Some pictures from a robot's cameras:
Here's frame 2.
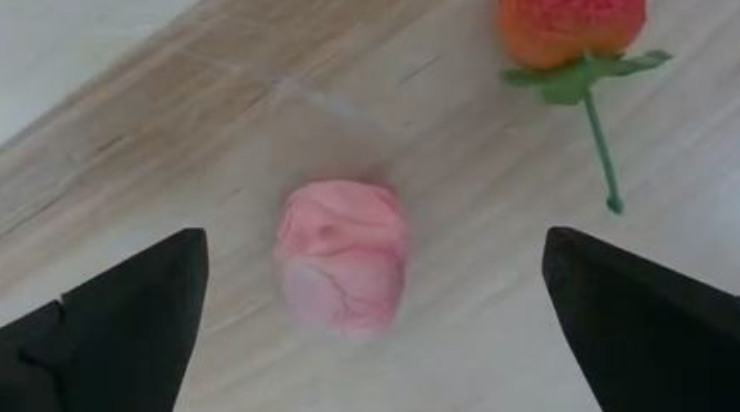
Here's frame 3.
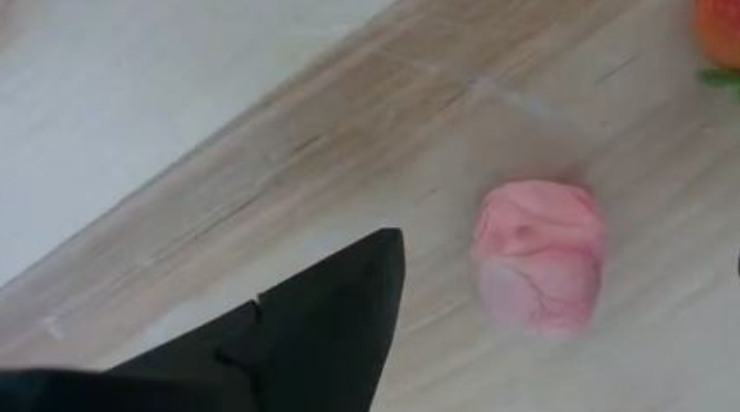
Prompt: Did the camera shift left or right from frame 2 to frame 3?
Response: left

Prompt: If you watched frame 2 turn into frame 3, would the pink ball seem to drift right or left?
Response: right

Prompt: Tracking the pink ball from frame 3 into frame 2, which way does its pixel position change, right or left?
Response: left

